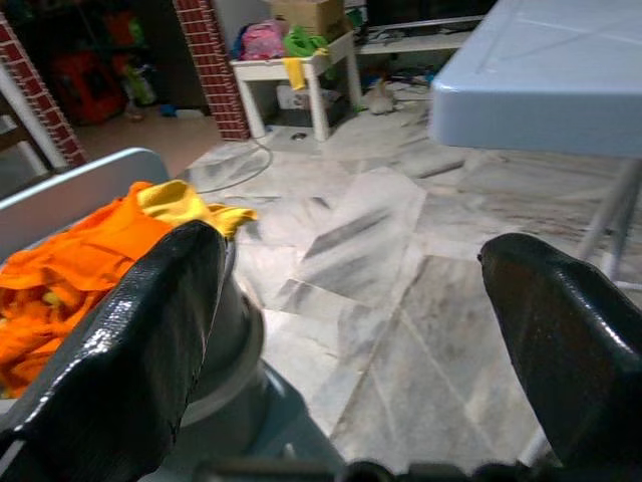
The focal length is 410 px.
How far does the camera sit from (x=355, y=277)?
1178mm

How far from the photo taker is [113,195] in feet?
1.920

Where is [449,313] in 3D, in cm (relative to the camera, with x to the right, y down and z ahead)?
(32.0, 19.3, 102.0)

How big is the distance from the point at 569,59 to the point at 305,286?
0.960 metres

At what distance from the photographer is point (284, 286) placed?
120.3 centimetres

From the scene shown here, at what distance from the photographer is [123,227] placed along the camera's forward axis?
1.417 ft

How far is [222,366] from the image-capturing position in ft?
1.476

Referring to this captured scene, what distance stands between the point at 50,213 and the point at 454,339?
2.749 feet

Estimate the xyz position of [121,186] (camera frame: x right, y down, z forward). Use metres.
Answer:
(-0.289, -0.073, 0.591)

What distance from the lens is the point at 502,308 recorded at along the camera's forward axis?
94mm

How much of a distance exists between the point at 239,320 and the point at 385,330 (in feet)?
2.001

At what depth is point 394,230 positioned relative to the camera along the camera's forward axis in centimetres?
130.8

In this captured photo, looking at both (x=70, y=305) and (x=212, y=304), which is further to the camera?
(x=70, y=305)

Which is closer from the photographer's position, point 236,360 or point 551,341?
point 551,341

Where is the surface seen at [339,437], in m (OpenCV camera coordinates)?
(0.037, 0.415, 0.844)

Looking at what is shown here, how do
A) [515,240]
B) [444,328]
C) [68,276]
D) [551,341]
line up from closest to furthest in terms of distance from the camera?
[551,341] → [515,240] → [68,276] → [444,328]

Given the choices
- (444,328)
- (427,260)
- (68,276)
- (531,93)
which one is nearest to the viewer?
(531,93)

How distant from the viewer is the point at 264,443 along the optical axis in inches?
22.95

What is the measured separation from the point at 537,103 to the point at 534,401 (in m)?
0.243

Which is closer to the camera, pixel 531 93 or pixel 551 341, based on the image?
pixel 551 341

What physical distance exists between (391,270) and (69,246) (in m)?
0.888

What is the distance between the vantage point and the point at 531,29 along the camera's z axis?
1.248 ft

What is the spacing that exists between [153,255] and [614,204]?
2.465ft
